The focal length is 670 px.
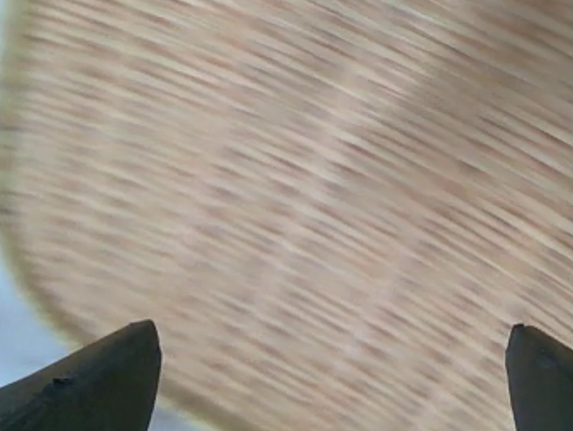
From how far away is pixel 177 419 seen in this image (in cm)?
26.5

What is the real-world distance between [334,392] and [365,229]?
0.212ft

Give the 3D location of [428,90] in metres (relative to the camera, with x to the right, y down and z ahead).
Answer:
(0.039, -0.034, 0.183)

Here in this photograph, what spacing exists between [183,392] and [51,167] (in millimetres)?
92

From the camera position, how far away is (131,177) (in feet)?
0.73

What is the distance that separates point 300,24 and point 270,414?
0.14m

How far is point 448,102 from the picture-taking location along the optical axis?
18.2 centimetres

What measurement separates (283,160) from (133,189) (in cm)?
5.2

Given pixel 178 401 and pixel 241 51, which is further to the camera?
pixel 178 401

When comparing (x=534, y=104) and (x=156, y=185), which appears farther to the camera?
(x=156, y=185)

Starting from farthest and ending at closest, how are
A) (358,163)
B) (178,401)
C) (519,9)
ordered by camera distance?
(178,401)
(358,163)
(519,9)

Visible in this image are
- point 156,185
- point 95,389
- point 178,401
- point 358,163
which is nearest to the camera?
point 95,389

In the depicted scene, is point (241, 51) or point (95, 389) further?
point (241, 51)

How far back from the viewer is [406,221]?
200 millimetres

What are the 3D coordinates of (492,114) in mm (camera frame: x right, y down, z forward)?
(56, -27, 178)

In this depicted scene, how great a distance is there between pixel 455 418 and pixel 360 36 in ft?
0.42

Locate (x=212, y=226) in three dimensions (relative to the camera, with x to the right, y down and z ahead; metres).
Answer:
(-0.024, 0.004, 0.222)

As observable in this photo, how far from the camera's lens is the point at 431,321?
209 mm

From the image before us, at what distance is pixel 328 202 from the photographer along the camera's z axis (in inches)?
8.17

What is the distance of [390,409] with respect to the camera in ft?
0.75

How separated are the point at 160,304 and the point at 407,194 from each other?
94 mm

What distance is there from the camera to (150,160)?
0.22 metres

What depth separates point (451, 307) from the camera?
20.5 centimetres
